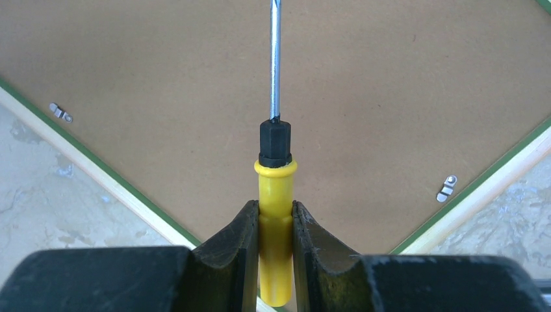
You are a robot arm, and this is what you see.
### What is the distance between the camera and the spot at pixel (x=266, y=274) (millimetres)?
136 mm.

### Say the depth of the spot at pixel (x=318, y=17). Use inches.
7.9 in.

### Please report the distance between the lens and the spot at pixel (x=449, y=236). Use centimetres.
23.8 cm.

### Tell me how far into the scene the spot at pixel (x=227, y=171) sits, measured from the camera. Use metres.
0.240 m.

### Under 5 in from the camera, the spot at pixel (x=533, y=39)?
No.

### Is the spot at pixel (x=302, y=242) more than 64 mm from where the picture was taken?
Yes.

